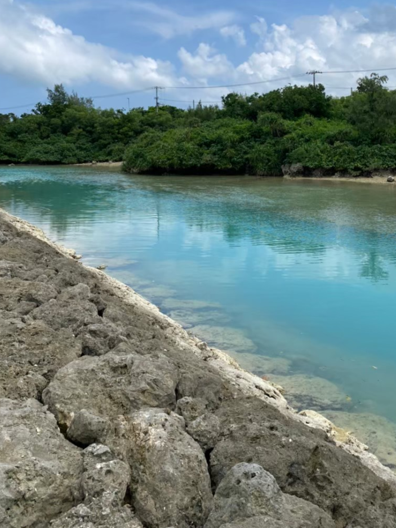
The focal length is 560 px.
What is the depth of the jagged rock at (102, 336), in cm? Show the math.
Opposite edges: (79, 339), (126, 339)
Real span ≈ 35.4 cm
Apparent span = 126 - 79 = 47 px
Distance = focal length * real span / apparent span = 560 * 35.4 / 47 = 421.8 cm
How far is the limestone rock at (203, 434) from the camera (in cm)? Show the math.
Opposite edges: (191, 421), (213, 447)
Real span ≈ 18.6 cm
Apparent span = sqrt((213 - 191)^2 + (447 - 421)^2) = 34 px
Distance = focal length * real span / apparent span = 560 * 18.6 / 34 = 306.4 cm
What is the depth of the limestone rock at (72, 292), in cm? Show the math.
Opposite edges: (57, 295), (91, 295)
Real span ≈ 31.8 cm
Apparent span = 91 - 57 = 34 px
Distance = focal length * real span / apparent span = 560 * 31.8 / 34 = 523.8 cm
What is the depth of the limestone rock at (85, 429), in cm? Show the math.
Opposite edges: (70, 421), (104, 436)
Real span ≈ 18.8 cm
Apparent span = sqrt((104 - 70)^2 + (436 - 421)^2) = 37 px
Distance = focal length * real span / apparent span = 560 * 18.8 / 37 = 284.5 cm
